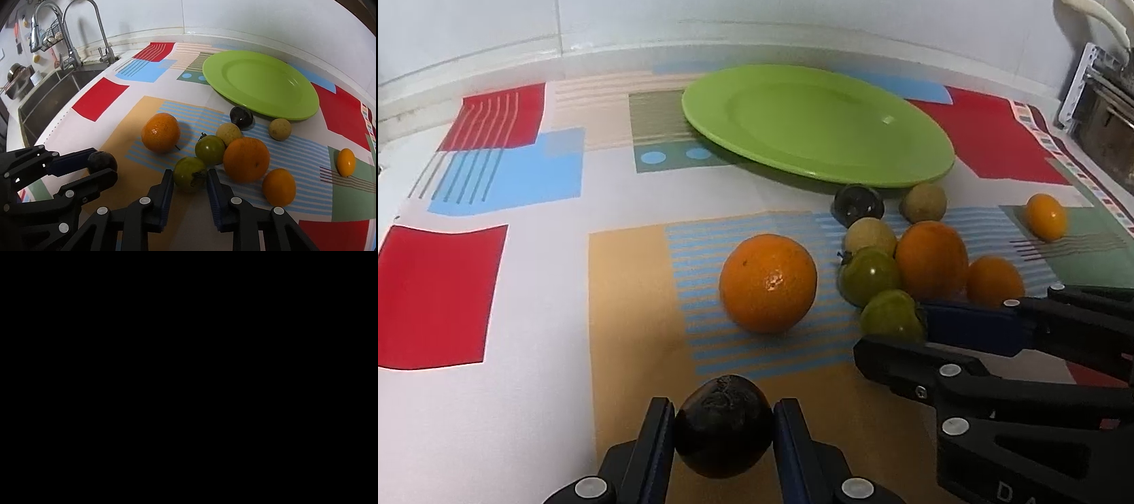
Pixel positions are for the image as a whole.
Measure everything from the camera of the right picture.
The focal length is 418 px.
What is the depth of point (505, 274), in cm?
19.3
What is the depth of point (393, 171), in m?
0.268
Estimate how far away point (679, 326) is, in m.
0.179
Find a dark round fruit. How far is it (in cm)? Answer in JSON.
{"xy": [723, 436], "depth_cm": 10.4}
